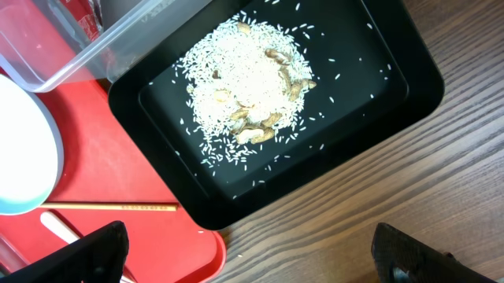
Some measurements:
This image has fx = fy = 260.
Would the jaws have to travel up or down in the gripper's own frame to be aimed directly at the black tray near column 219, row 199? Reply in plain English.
Move the gripper down.

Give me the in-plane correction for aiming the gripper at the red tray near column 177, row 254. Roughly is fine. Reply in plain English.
96 mm to the left and 204 mm down.

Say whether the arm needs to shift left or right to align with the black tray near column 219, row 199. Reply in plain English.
The black tray near column 219, row 199? left.

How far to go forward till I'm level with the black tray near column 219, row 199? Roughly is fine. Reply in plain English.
178 mm forward.

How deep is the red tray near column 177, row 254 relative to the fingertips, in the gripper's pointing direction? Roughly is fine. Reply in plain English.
Looks like 170 mm.

